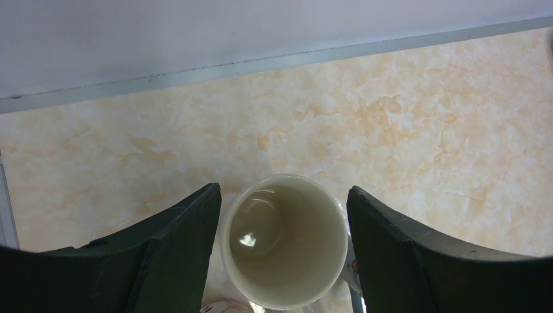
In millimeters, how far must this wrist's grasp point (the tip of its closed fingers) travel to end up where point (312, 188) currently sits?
66

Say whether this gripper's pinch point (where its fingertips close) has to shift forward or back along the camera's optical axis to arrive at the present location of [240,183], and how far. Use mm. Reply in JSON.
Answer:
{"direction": "forward", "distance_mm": 183}

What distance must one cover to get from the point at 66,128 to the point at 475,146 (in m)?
0.55

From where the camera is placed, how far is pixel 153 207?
30.3 cm

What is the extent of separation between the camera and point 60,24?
22.4 centimetres

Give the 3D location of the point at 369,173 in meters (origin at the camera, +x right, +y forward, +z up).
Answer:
(0.119, 0.379, -0.023)

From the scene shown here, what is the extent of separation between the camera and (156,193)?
306 mm

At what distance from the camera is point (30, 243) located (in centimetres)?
27.1

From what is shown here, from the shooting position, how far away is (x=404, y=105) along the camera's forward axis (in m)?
0.41

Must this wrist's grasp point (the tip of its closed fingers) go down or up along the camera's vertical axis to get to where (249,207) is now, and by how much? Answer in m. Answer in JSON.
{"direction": "down", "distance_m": 0.038}

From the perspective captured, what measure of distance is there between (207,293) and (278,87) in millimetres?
256

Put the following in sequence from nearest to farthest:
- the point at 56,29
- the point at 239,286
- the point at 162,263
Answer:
the point at 162,263
the point at 239,286
the point at 56,29

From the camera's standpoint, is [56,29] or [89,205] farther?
[89,205]

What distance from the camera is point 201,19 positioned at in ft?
0.88

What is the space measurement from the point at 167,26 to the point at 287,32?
0.14 m

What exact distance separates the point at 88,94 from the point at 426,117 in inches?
17.51

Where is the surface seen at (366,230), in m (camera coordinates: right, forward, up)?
(0.035, 0.115, -0.030)

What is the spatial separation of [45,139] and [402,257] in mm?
349

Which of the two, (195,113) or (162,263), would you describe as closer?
(162,263)

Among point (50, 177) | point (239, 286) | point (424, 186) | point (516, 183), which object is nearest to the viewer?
point (239, 286)

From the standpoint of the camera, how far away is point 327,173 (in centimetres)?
36.3

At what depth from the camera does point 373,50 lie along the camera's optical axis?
41.8 centimetres

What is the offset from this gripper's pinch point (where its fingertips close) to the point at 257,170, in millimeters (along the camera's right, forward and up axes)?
(-28, 191, 2)

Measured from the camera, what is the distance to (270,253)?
1.034ft

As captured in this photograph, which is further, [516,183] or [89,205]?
[516,183]

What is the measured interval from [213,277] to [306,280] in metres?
0.14

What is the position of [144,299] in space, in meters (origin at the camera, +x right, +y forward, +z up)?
(-0.034, 0.068, -0.035)
